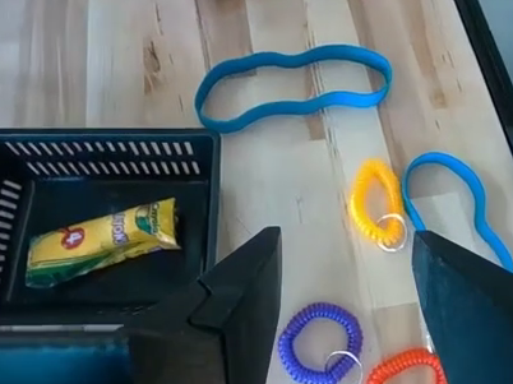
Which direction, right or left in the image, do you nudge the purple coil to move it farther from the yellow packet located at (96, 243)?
right

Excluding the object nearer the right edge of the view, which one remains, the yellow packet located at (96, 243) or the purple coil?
the yellow packet

